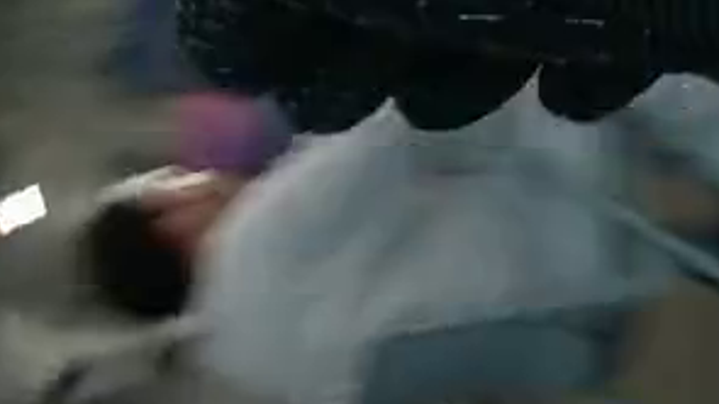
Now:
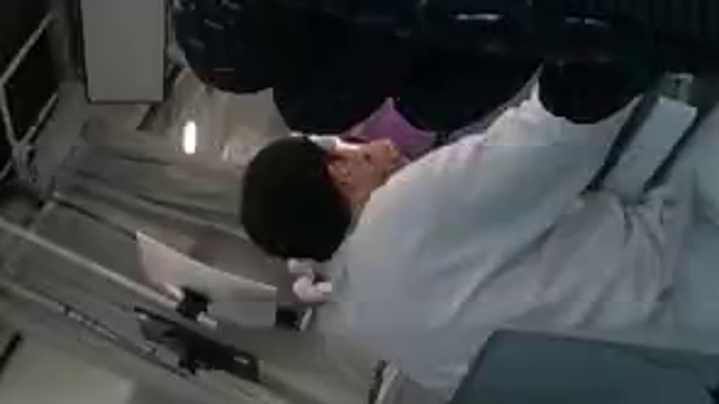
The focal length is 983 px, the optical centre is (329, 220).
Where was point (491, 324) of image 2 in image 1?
[369, 336]
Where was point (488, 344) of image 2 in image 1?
[372, 358]
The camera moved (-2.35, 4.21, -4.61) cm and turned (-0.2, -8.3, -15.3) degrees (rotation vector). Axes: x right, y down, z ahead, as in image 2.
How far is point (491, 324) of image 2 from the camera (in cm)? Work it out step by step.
In image 1: (369, 336)
Lens distortion: small
Corrected for the turn = (369, 336) rotated by (0.2, 8.3, 15.3) degrees = (479, 360)
Shift in y = 360 - 324 = 36 px
Pixels from centre = 360 - 220 = 140 px
Depth = (focal length × move down - pixels from centre × move ahead) / shift = (983 × 4.21 - 140 × (-4.61)) / 36 = (4138.43 - (-645.4)) / 36 = 4783.83 / 36 = 132.9 cm
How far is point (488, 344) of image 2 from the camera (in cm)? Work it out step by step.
In image 1: (372, 358)
Lens distortion: small
Corrected for the turn = (372, 358) rotated by (0.2, 8.3, 15.3) degrees = (476, 382)
Shift in y = 382 - 344 = 38 px
Pixels from centre = 382 - 220 = 162 px
Depth = (focal length × move down - pixels from centre × move ahead) / shift = (983 × 4.21 - 162 × (-4.61)) / 38 = (4138.43 - (-746.82)) / 38 = 4885.25 / 38 = 128.6 cm
